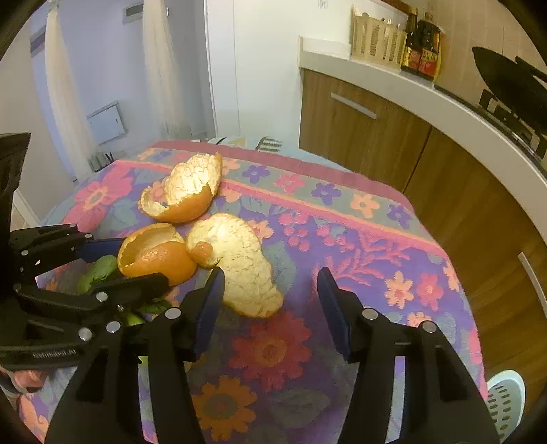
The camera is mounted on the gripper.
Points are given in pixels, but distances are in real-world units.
**Question:** What's the length of the vector from point 172,348 to point 245,402?
**Answer:** around 0.072 meters

**Question:** I want the one farther from the camera, point 327,126 or the long flat peel @ 246,259.
**Answer:** point 327,126

**Question:** How far is point 99,181 to point 116,280?
**Answer:** around 0.239 meters

**Question:** Compared to point 172,348, how much farther from the lens is point 99,181?
**Answer:** around 0.181 meters

**Question:** Tell me how much more distant point 116,233 is than point 116,280.
**Answer:** around 0.075 meters

**Question:** From where this photo was taken, how far away is point 315,49?
**Answer:** around 0.417 meters

**Question:** camera to point 245,402 distance pls
**Answer:** around 0.088 meters

